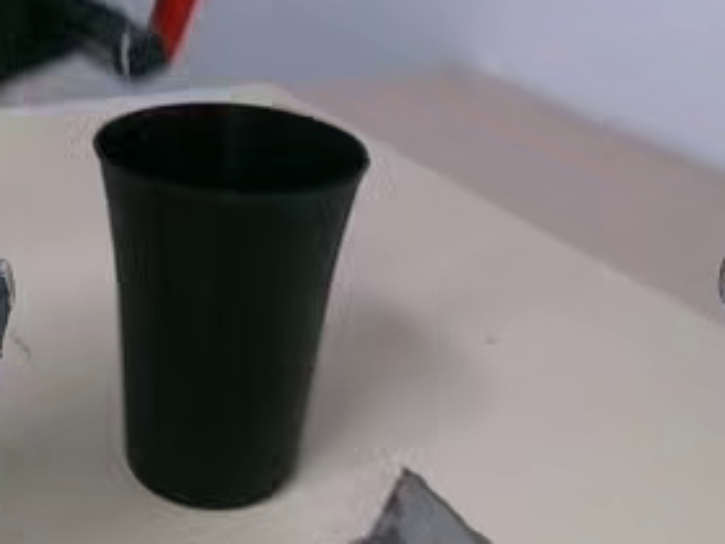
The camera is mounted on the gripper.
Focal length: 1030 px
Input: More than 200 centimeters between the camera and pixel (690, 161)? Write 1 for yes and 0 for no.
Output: 0
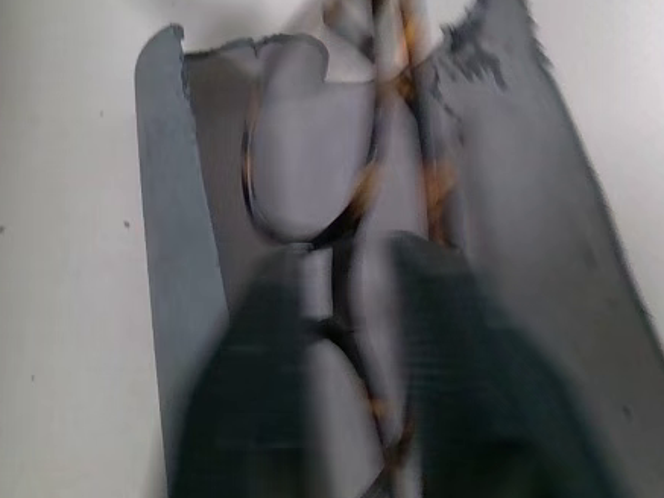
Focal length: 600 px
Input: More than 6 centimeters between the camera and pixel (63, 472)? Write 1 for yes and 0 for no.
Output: 1
